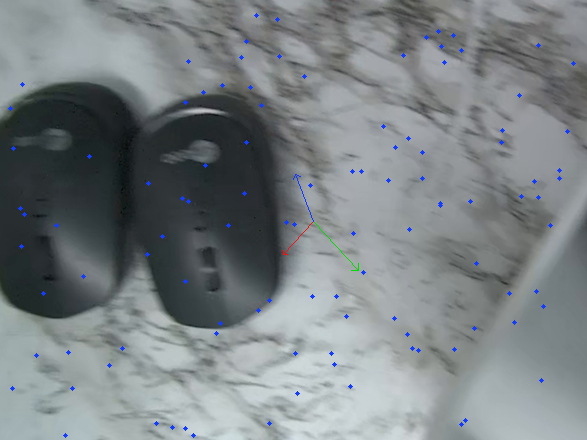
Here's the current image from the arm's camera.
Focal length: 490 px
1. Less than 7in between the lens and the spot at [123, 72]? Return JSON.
{"answer": false}
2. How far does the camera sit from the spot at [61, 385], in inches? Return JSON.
{"answer_in": 9.6}
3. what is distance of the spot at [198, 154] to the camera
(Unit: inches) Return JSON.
{"answer_in": 8.7}
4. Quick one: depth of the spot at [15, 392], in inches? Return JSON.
{"answer_in": 9.7}
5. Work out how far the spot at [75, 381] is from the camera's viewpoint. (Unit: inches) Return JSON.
{"answer_in": 9.5}
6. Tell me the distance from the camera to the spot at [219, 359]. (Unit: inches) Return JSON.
{"answer_in": 9.1}
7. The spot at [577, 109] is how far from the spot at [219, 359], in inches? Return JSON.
{"answer_in": 8.2}
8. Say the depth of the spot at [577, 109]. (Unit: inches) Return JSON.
{"answer_in": 8.8}
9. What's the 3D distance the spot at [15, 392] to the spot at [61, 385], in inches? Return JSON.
{"answer_in": 0.8}
